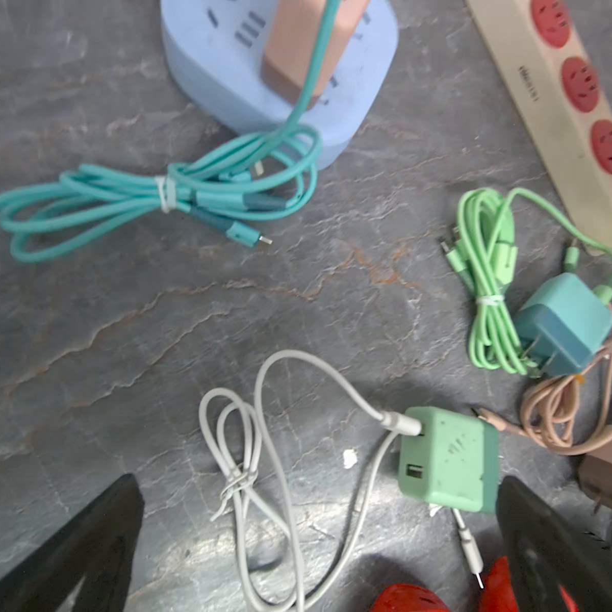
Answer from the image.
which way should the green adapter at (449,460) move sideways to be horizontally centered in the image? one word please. left
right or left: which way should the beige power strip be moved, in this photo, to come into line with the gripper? left
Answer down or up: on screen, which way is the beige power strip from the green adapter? up
